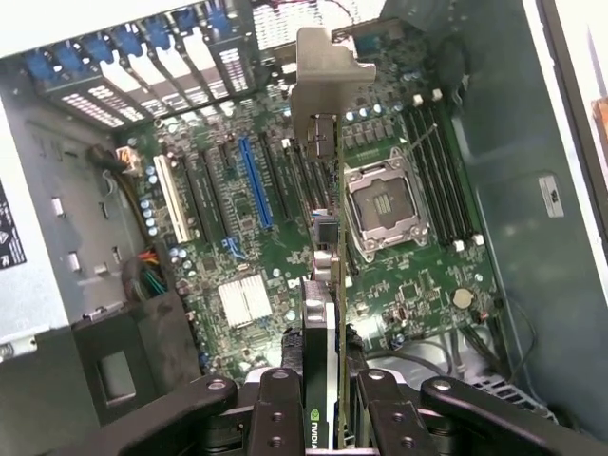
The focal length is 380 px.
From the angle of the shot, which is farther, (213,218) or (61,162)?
(213,218)

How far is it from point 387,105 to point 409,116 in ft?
0.082

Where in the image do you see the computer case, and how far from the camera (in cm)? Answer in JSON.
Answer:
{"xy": [56, 237], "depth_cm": 23.8}

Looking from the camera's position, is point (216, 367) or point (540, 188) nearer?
point (540, 188)

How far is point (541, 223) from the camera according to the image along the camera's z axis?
11.24 inches

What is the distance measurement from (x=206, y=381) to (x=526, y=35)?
0.272 metres

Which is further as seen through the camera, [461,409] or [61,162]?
[61,162]

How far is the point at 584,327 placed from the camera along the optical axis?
265 millimetres

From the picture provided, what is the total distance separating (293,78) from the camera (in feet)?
1.205

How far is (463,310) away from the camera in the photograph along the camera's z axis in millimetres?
379

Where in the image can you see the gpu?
(328, 323)

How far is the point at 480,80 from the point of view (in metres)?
0.313

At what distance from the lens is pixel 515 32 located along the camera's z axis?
0.808 ft

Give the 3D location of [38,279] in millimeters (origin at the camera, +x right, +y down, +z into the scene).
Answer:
(-160, 29, 224)

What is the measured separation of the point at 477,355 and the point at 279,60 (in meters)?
0.364

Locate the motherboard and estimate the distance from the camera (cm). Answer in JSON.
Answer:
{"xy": [417, 275], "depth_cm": 37.8}

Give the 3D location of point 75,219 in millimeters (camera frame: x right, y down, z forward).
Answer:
(-163, -9, 266)

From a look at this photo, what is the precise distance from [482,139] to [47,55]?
1.138 ft

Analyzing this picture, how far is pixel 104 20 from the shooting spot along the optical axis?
0.718 feet

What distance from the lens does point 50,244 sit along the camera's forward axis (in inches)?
9.10
